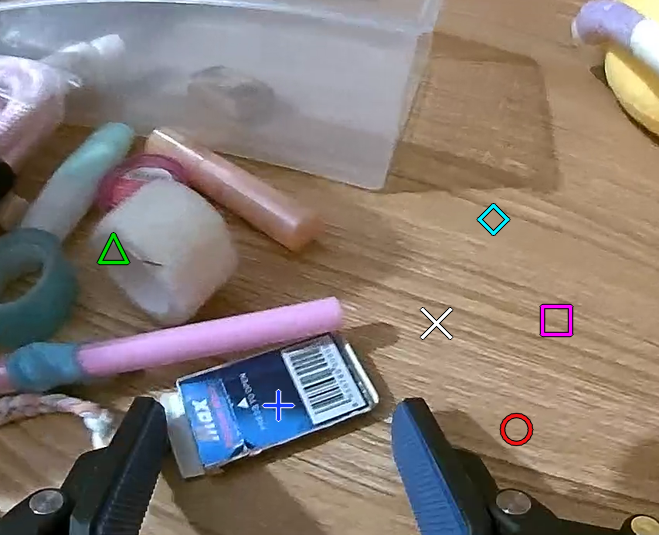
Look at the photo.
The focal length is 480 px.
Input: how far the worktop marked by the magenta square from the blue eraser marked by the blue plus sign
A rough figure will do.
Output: Somewhere around 101 millimetres.
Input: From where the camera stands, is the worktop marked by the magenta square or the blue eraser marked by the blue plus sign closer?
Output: That would be the blue eraser.
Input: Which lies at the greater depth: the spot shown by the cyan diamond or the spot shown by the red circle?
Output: The spot shown by the cyan diamond is more distant.
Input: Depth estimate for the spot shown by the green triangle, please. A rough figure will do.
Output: Its depth is about 124 millimetres.
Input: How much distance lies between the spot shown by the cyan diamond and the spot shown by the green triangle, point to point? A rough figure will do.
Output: My estimate is 141 millimetres.
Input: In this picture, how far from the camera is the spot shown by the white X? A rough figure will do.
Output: Estimated at 150 millimetres.
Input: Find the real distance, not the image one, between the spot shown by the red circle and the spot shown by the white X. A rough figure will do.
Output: Close to 42 millimetres.
